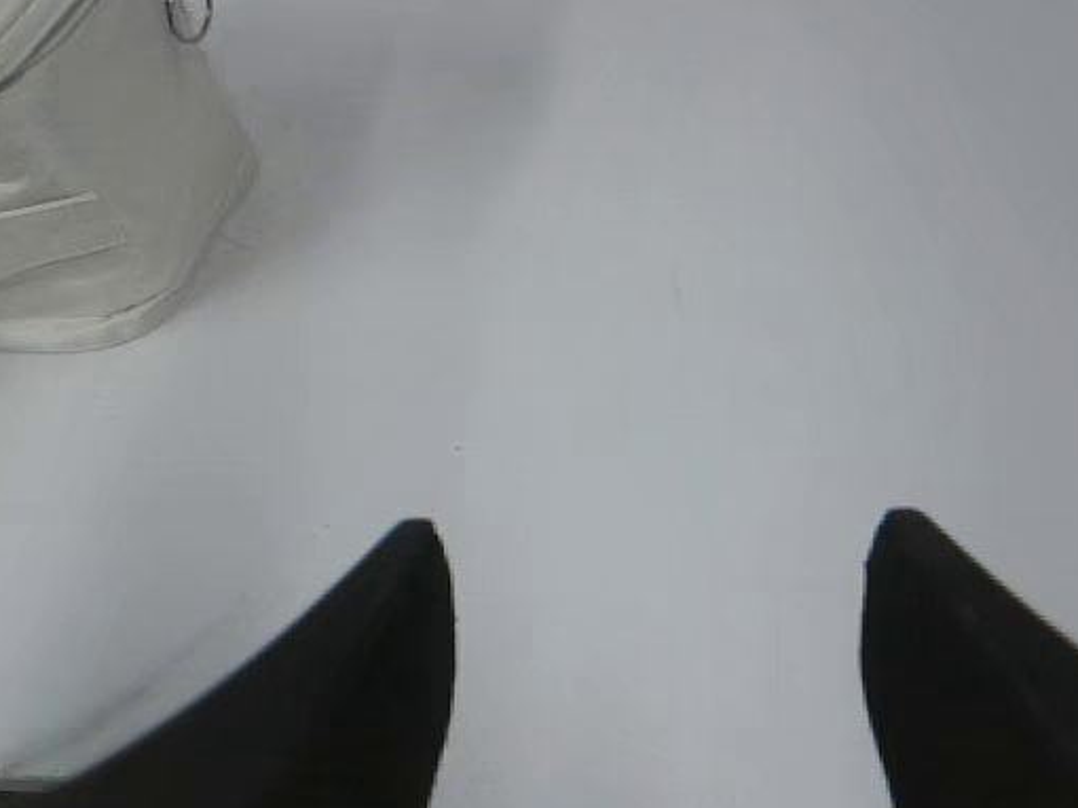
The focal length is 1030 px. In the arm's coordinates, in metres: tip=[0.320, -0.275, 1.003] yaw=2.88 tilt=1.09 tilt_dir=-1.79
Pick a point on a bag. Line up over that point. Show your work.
Bag: pixel (98, 151)
Spot straight below the gripper: below the image
Offset right in the image ≈ -0.195 m
Offset up in the image ≈ 0.230 m
Image right, in the arm's axes = (cos(yaw), sin(yaw)) = (cos(2.88), sin(2.88)) = (-0.966, 0.259)
Image up, in the arm's axes = (-sin(yaw), cos(yaw)) = (-0.259, -0.966)
Move = offset right × image right + offset up × image up = -0.195 × (-0.966, 0.259) + 0.230 × (-0.259, -0.966) = (0.129, -0.273) m
Goal = tip + move = (0.320, -0.275) + (0.129, -0.273) = (0.449, -0.548) m
Length of the move = √(0.129² + (-0.273)²) = 0.302 m
Already lined up (within 0.02 m)? 0.302 ≥ 0.02, so no
